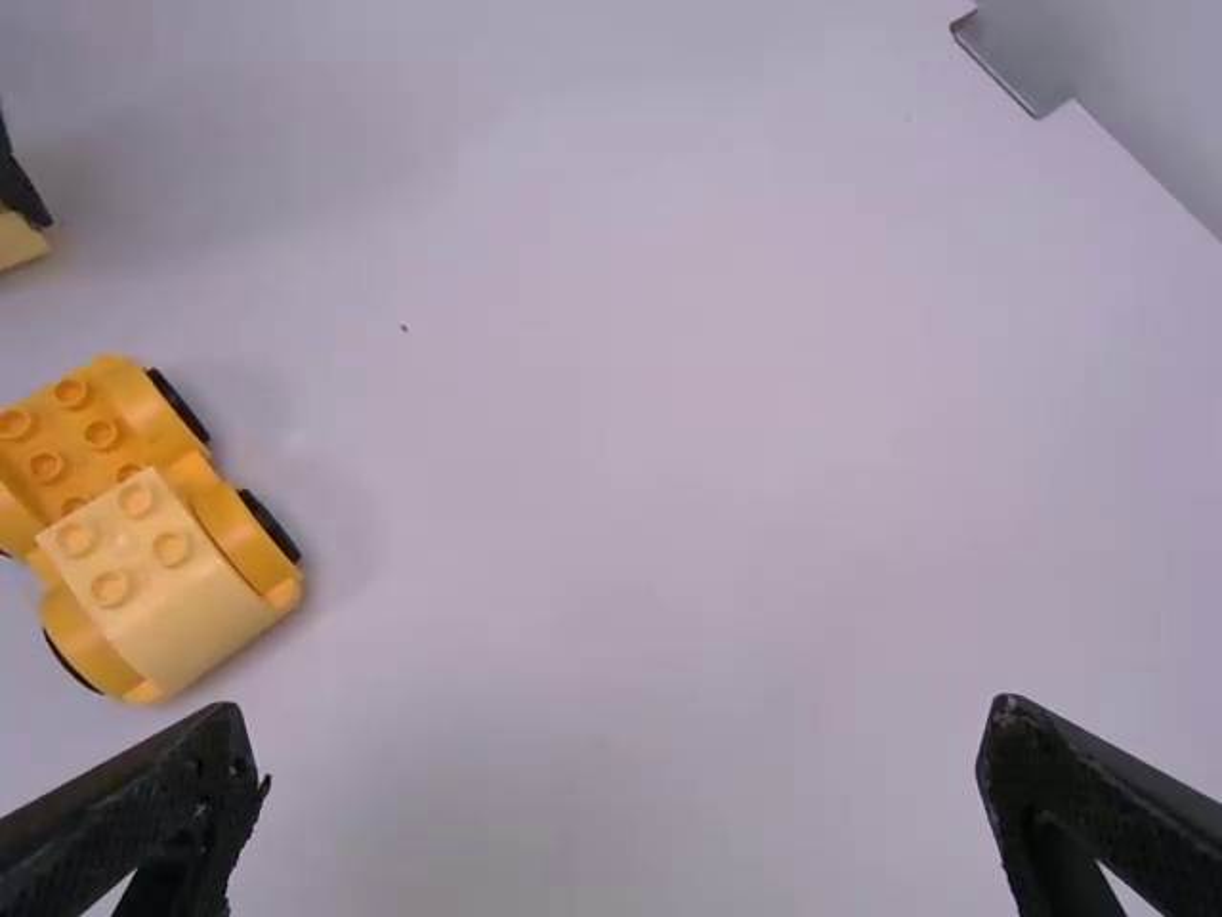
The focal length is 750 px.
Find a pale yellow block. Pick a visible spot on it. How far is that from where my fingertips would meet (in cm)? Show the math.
Where the fingertips would meet: pixel (618, 742), depth ≈ 9.5 cm
Pale yellow block: pixel (134, 554), depth ≈ 18.7 cm
Ahead = object depth − fingertip depth = 18.7 − 9.5 = 9.2 cm
Right of the fingertips ≈ -12.1 cm
Down from the fingertips ≈ -1.3 cm
Distance = √(ahead² + right² + down²) = √(9.2² + (-12.1)² + (-1.3)²) = 15.3 cm
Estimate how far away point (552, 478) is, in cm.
25.3
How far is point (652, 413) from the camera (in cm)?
26.8
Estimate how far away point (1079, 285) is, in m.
0.326
